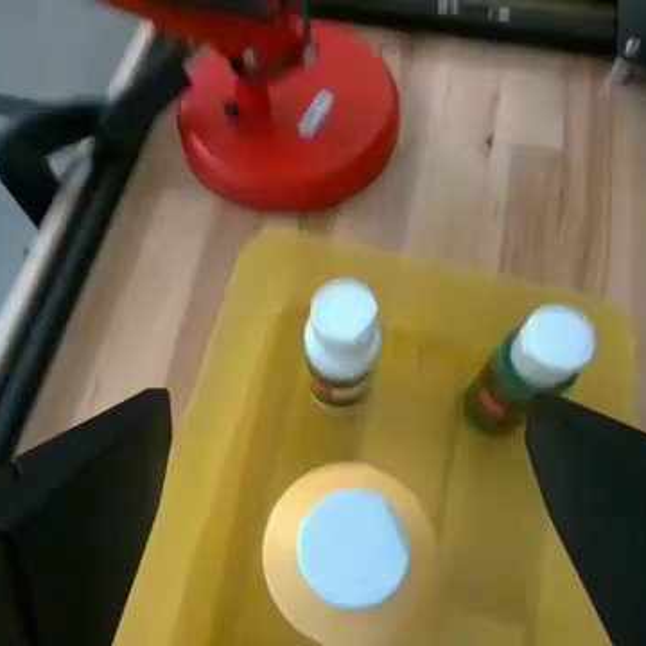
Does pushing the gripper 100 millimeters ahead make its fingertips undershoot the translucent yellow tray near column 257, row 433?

yes

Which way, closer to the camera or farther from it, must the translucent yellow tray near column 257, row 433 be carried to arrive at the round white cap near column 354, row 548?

closer

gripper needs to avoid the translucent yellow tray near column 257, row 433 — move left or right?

right

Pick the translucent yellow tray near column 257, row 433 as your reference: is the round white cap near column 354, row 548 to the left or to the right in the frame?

right

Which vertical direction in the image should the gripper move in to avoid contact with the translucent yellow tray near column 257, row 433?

up

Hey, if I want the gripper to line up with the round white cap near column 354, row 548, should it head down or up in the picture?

down

